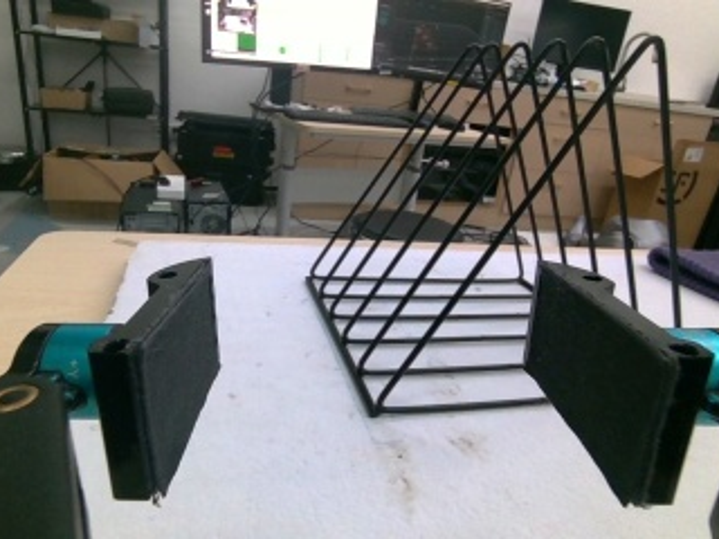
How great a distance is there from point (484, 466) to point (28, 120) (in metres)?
3.065

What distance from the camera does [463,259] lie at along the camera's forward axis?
18.44 inches

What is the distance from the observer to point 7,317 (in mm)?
295

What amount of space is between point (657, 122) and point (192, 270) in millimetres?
3724

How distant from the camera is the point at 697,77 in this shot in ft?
11.823

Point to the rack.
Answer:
[477,279]

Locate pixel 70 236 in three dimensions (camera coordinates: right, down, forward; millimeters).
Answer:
(-268, -30, 431)

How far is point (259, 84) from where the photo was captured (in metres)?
2.954

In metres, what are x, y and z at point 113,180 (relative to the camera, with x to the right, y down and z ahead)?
(-1.185, -0.427, 2.251)

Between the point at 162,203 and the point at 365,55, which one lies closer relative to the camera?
the point at 162,203

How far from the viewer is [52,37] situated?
7.937 ft

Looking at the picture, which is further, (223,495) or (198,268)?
(223,495)

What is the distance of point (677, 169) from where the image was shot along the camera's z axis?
115.69 inches

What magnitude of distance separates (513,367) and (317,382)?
120 mm

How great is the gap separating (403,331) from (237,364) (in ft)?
0.374

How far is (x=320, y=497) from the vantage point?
18.5 centimetres

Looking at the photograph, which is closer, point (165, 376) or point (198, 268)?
point (165, 376)

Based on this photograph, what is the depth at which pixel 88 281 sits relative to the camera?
1.175 feet
